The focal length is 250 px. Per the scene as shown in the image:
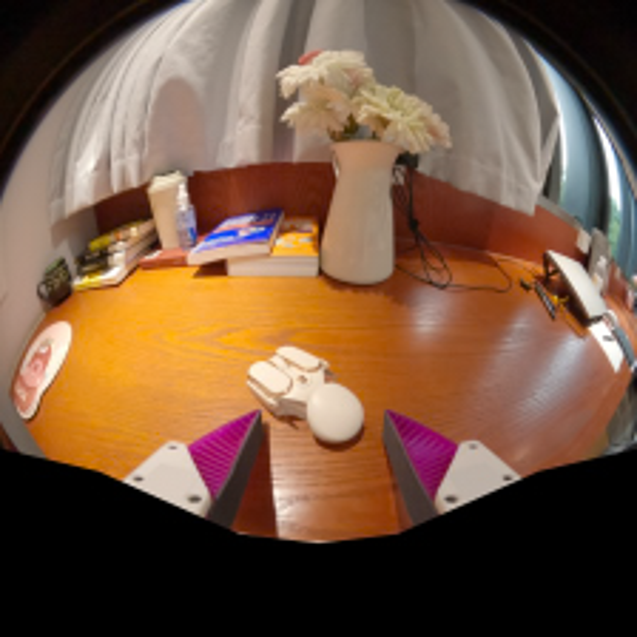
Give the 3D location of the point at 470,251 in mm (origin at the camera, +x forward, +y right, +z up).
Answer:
(556, 402, 175)

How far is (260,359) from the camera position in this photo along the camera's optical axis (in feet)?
0.840

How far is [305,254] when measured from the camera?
380 mm

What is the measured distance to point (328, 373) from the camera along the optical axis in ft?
0.732

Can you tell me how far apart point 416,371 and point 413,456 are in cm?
16.2

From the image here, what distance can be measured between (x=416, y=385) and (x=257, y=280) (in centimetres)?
28.3

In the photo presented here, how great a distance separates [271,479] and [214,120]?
58.5cm

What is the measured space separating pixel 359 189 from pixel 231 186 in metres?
0.330

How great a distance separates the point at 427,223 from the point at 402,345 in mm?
404

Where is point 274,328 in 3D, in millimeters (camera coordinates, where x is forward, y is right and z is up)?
(296, -54, -13)

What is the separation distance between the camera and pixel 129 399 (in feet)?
0.636

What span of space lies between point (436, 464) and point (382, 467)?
9.7 cm

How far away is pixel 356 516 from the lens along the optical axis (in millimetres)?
133

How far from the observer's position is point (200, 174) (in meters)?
0.458

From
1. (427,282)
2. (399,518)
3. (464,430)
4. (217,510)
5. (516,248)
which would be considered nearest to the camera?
(217,510)

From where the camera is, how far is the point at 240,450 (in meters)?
0.104

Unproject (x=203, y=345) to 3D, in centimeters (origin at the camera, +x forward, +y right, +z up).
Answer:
(26.8, -13.5, -3.2)

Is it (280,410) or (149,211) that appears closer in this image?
(280,410)

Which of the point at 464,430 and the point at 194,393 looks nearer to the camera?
the point at 464,430

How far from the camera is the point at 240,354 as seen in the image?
0.856 ft

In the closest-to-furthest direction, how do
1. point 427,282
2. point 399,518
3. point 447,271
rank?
point 399,518
point 427,282
point 447,271

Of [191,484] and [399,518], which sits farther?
[399,518]

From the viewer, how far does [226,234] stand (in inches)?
16.36
